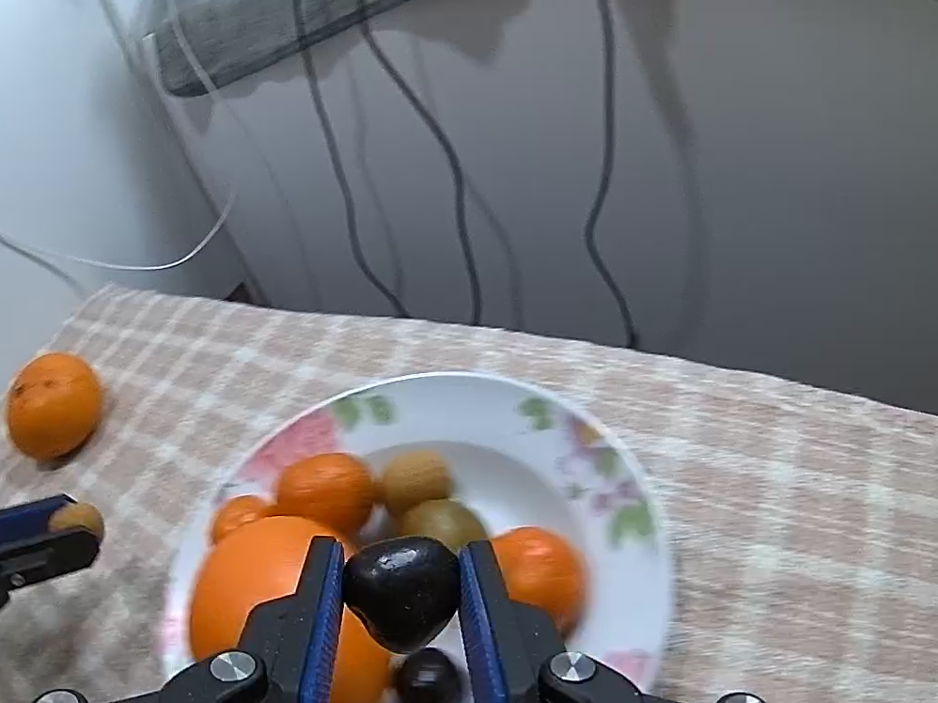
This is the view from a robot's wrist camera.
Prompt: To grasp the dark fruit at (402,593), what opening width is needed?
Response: 2.4 centimeters.

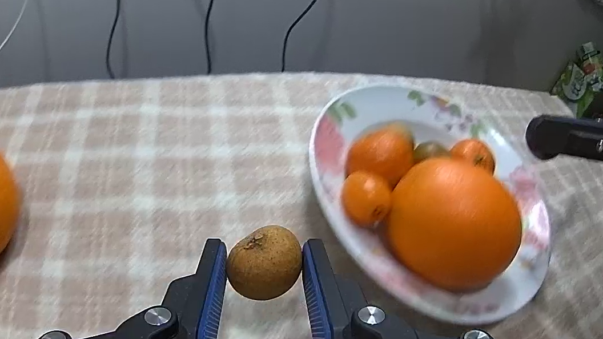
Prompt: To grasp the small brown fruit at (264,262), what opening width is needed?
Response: 2.8 centimeters.

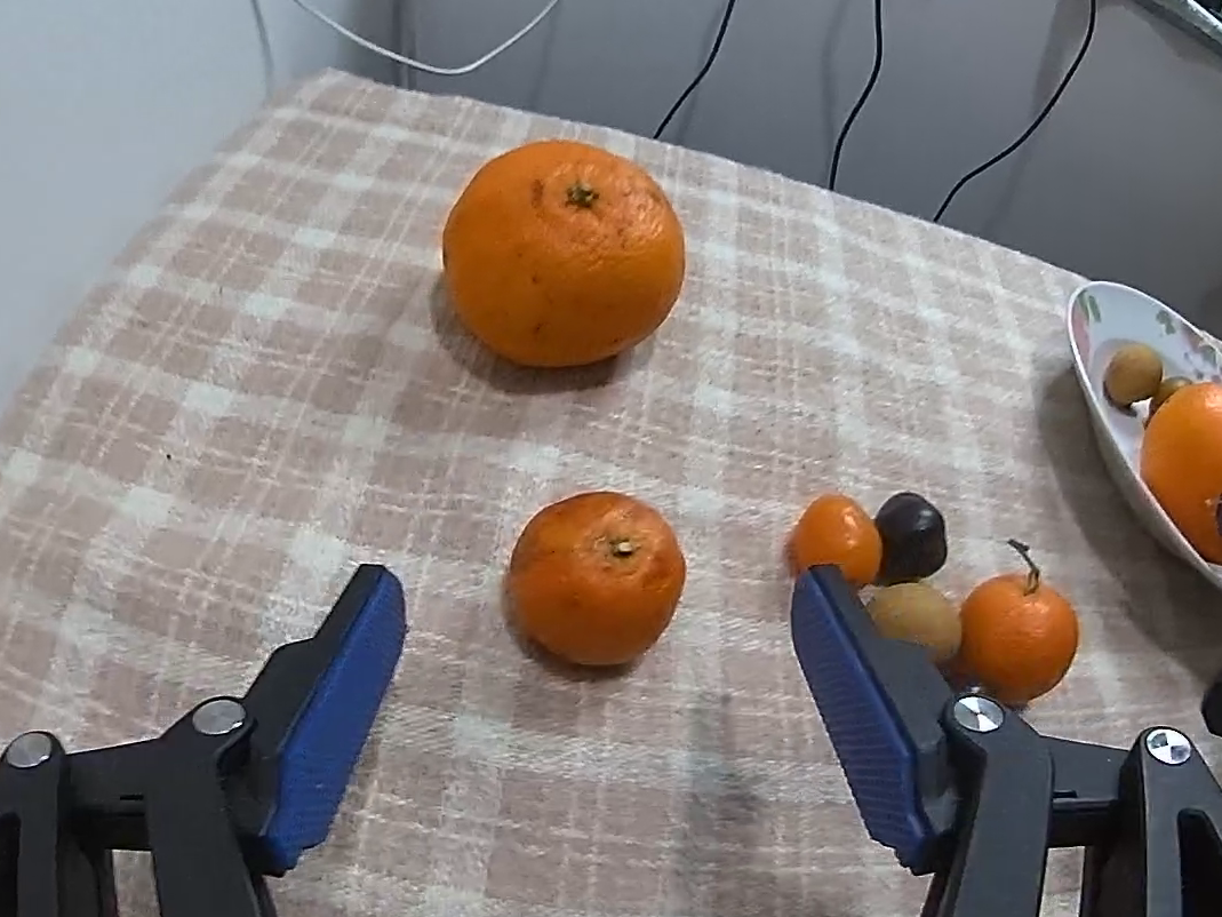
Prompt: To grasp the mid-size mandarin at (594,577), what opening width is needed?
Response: 3.7 centimeters.

